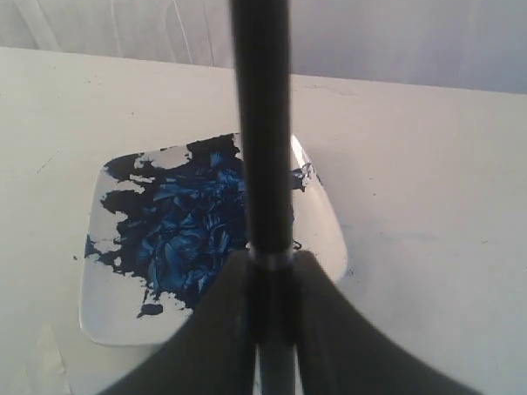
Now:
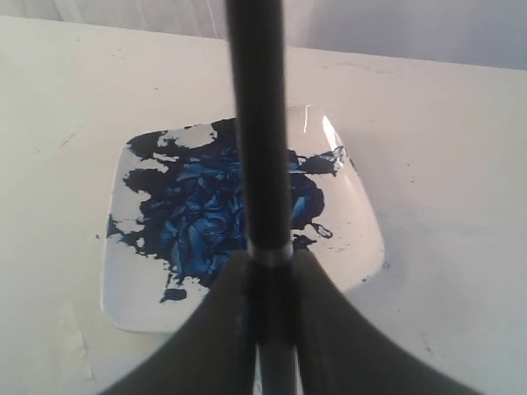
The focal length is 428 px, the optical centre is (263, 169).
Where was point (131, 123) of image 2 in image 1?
[108, 146]
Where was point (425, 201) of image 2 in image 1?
[386, 212]
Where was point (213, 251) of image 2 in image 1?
[189, 266]
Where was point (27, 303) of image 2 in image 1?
[6, 324]
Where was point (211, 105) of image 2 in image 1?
[185, 128]
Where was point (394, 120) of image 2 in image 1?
[357, 138]
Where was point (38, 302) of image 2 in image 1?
[17, 322]
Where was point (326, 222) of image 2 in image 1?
[295, 234]
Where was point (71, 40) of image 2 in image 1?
[48, 68]
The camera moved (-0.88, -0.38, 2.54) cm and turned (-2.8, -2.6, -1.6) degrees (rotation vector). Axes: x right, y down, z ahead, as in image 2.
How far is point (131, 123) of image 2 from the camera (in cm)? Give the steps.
In image 1: (108, 146)
Lens distortion: small
With the camera's turn undone = (108, 146) rotated by (2.8, 2.6, 1.6) degrees = (130, 121)
Parallax in y = 121 - 123 = -2 px, too small to triangulate
Depth by eye ~ 55.3 cm
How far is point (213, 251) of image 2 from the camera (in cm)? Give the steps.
In image 1: (189, 266)
Lens distortion: small
With the camera's turn undone = (189, 266) rotated by (2.8, 2.6, 1.6) degrees = (207, 242)
Parallax in y = 242 - 251 = -9 px, too small to triangulate
Depth by eye ~ 39.4 cm
